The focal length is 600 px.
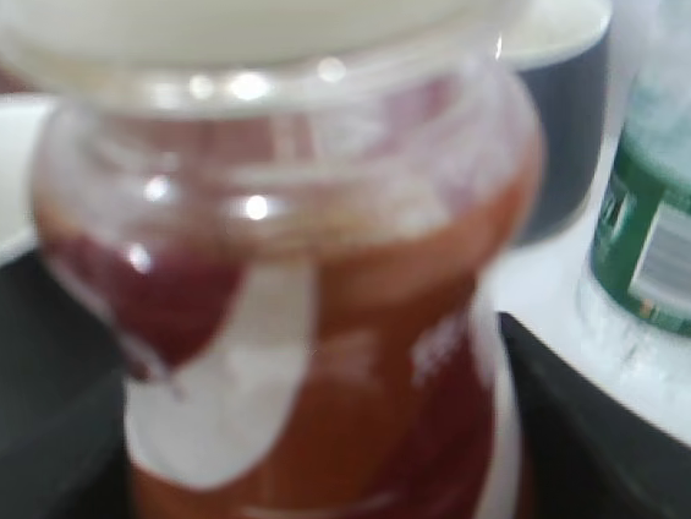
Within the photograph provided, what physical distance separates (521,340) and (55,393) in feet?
0.384

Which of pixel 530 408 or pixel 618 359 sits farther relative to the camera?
pixel 618 359

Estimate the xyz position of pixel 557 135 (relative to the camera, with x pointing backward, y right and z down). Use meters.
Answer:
(-0.205, 0.073, -0.043)

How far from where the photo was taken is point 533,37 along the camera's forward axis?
0.233m

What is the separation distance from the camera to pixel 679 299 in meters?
0.167

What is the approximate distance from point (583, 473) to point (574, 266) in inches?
6.76

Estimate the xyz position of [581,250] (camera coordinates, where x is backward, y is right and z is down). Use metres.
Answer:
(-0.237, 0.093, -0.004)

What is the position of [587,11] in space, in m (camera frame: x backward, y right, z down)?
(-0.216, 0.088, -0.090)

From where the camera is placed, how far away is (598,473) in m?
0.070

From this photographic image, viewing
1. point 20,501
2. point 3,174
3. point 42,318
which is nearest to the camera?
point 20,501

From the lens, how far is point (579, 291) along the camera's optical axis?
21.0cm

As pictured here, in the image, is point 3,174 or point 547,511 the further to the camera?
point 3,174

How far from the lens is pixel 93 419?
8.4 centimetres

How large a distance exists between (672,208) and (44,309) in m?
0.156

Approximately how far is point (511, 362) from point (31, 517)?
0.070m

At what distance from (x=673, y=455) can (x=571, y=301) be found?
0.505 ft

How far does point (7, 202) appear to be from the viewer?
0.192m

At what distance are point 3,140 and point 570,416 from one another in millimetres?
178

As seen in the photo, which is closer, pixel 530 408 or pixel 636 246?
pixel 530 408

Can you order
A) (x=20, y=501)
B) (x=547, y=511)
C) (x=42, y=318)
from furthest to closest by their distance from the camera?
(x=42, y=318)
(x=547, y=511)
(x=20, y=501)

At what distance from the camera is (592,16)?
213mm

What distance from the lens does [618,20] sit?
255 mm

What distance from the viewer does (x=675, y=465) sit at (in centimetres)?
7.0
